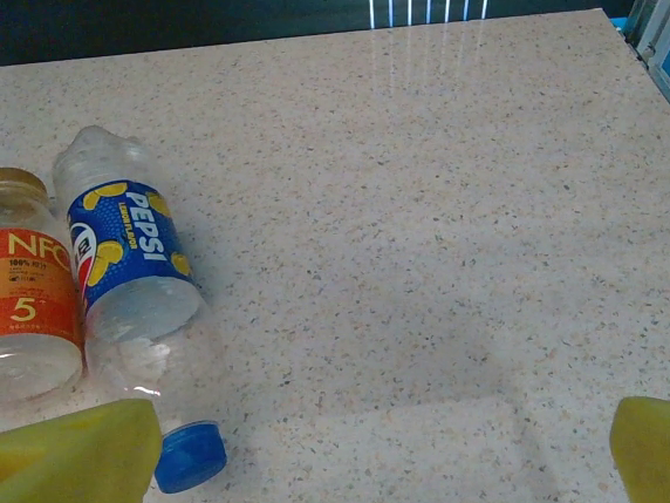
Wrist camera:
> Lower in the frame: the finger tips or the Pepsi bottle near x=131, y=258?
The finger tips.
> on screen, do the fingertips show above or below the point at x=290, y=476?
Above.
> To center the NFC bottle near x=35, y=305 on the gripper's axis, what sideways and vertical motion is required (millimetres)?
179 to the left; 57 down
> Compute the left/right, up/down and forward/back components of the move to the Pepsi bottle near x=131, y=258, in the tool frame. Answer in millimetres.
129 to the left; 36 down; 142 forward
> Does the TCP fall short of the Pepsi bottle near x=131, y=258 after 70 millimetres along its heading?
Yes.
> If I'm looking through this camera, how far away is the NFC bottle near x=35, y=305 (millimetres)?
236
